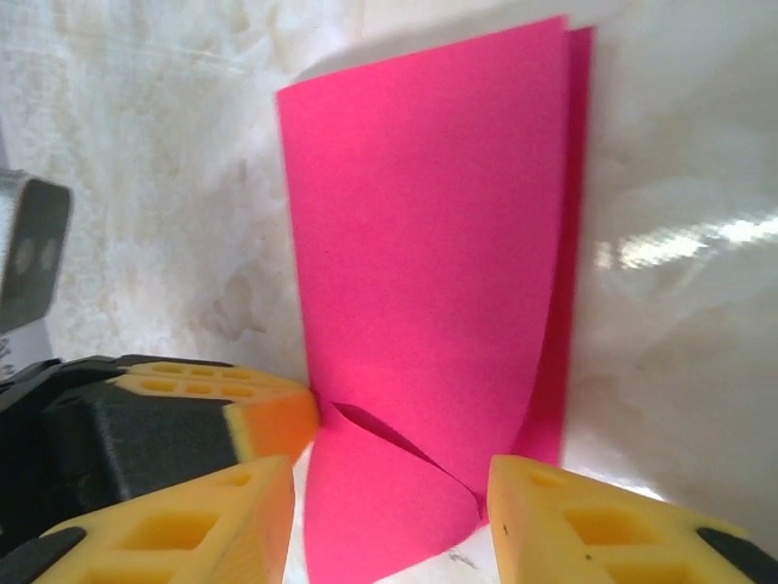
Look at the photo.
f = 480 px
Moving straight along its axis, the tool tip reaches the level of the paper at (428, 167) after 5.0 cm.
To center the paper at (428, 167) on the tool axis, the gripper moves 0.9 cm to the right and 5.0 cm up.
